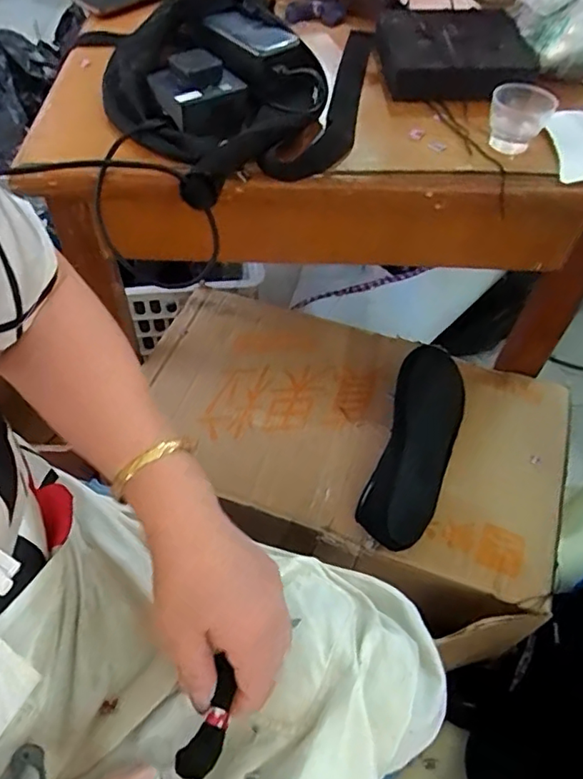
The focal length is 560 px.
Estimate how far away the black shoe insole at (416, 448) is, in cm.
63.7
